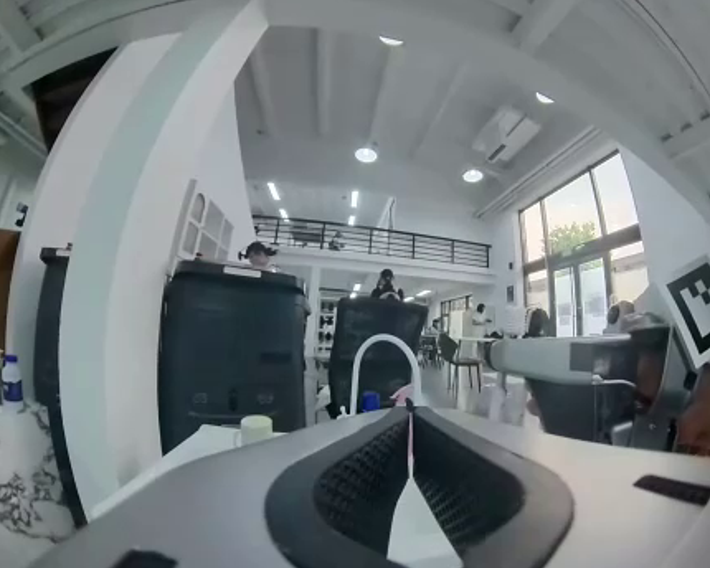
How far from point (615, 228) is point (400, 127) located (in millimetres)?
5246

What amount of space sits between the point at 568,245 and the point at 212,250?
6612 mm

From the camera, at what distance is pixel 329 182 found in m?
6.399

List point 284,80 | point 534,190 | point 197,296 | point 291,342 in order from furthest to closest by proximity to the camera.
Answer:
point 534,190
point 284,80
point 291,342
point 197,296

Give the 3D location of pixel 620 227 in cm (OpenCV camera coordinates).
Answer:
(504.4, -112.1, 307.9)

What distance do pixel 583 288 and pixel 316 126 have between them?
7.398 metres

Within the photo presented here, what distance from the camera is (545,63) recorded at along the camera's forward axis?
2.949 ft

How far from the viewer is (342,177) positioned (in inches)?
251.35

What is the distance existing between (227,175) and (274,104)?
3.782 metres

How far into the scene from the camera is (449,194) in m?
6.687

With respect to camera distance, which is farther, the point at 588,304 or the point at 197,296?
the point at 588,304

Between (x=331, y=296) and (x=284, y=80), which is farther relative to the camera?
(x=331, y=296)

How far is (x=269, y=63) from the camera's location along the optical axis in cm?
399.3

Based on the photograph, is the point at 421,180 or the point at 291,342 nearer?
the point at 291,342

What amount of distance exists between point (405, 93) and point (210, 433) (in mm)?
5861

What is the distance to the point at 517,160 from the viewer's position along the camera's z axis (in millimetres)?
4980

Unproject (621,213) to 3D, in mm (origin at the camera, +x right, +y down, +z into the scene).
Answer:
(5052, -1384, 3012)

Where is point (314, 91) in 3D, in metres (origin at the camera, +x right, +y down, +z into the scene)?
(-1.049, -4.156, 4.705)

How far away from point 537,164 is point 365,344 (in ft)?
20.365

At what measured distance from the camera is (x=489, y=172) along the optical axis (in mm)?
5643

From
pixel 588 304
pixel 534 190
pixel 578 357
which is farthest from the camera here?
pixel 534 190

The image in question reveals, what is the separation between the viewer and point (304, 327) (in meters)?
1.119

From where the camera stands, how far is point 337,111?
5181 mm
